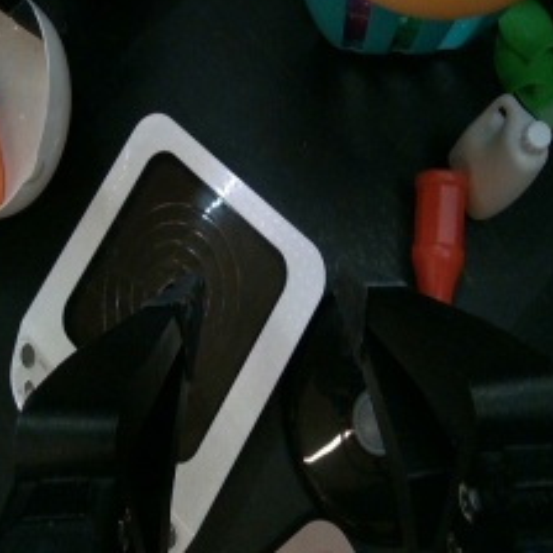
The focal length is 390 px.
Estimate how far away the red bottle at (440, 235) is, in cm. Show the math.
True size ≈ 2.7 cm
Endpoints: (416, 234), (462, 236)
Size in the image = √((462 - 416)² + (236 - 234)²) = 46 px
Distance = focal length · true size / size in the image = 390 · 2.7 / 46 = 22.9 cm
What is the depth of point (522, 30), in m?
0.26
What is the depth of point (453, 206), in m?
0.23
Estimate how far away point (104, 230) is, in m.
0.26
